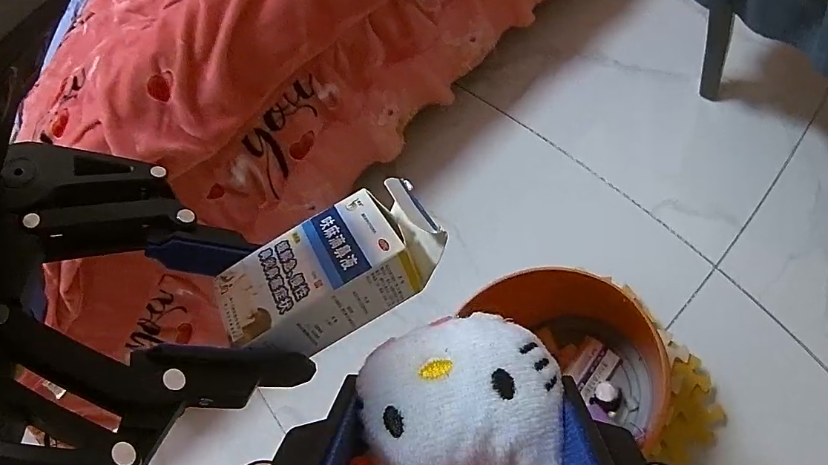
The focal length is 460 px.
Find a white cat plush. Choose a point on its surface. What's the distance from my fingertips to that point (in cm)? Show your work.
Where the fingertips would meet: at (456, 399), depth ≈ 12.9 cm
White cat plush: at (460, 398), depth ≈ 9.5 cm
Forward = object depth − fingertip depth = 9.5 − 12.9 = -3.4 cm
Right of the fingertips ≈ 0.1 cm
Down from the fingertips ≈ -1.0 cm
Distance = √(forward² + right² + down²) = √((-3.4)² + 0.1² + (-1.0)²) = 3.5 cm
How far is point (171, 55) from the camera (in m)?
0.476
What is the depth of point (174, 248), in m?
0.137
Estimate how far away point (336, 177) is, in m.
0.816
